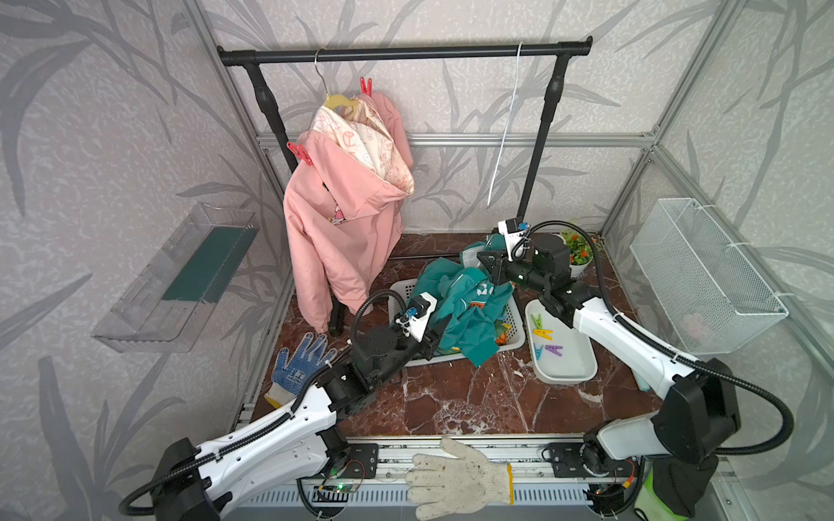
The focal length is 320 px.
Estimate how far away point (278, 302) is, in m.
1.096
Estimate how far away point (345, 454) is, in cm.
67.1
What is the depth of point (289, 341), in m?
0.952
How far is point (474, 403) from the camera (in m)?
0.837
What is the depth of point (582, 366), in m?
0.905
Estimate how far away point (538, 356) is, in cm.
91.3
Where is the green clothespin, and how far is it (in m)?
(538, 325), 0.967 m
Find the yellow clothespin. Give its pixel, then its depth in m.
(538, 331), 0.951 m
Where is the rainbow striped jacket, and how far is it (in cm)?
(501, 328), 88.0 cm
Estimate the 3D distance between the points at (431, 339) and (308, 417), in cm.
24.7
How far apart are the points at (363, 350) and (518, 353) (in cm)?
55.6
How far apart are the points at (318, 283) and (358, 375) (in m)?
0.247
